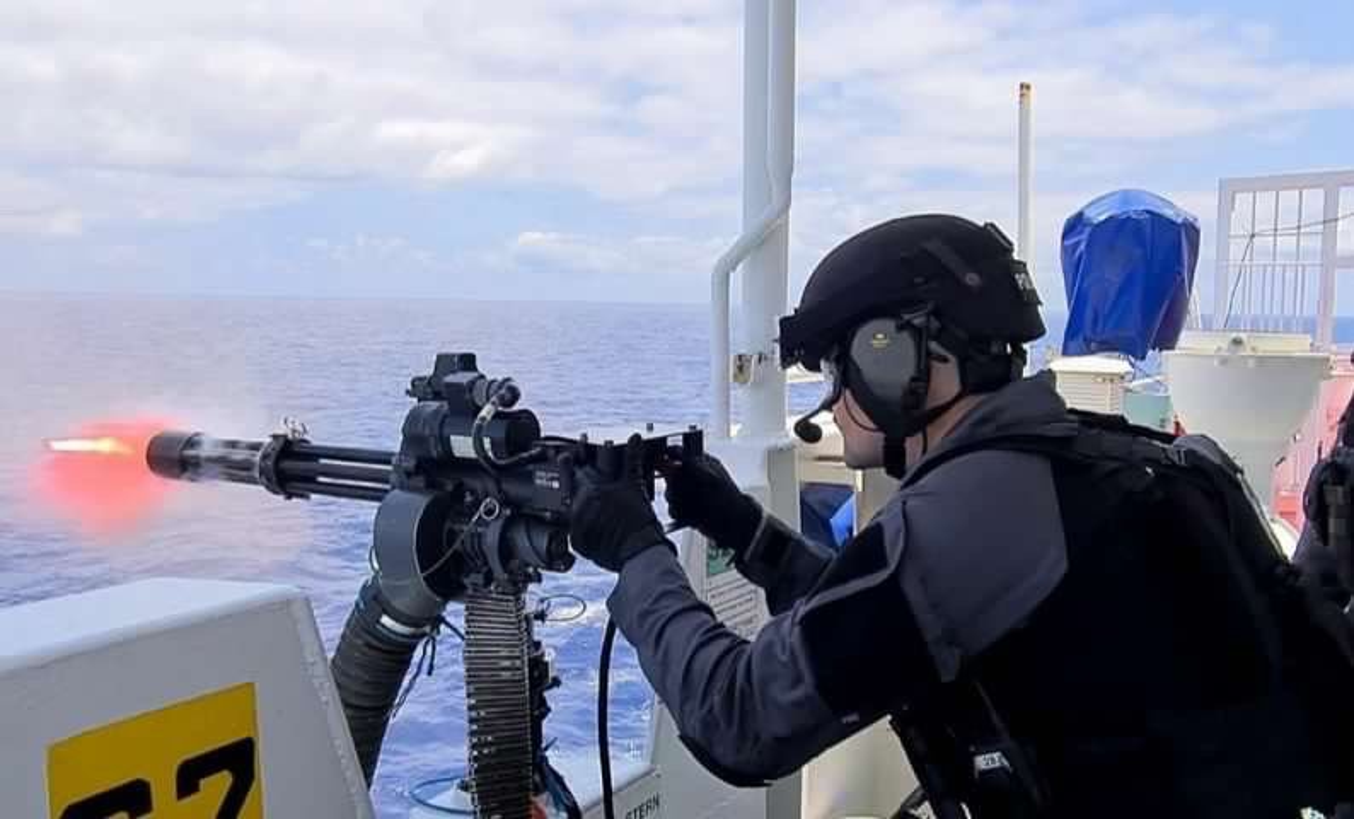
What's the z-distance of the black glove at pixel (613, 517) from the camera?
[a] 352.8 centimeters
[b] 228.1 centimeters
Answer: [b]
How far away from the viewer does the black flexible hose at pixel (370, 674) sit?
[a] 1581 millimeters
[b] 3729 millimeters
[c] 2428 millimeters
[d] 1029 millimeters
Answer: [c]
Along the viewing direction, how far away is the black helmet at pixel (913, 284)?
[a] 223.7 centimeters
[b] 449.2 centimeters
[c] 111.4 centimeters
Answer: [a]
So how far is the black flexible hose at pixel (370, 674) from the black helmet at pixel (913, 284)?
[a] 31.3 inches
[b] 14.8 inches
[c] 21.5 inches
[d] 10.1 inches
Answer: [a]
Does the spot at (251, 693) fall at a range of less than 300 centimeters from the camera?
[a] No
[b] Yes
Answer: [b]
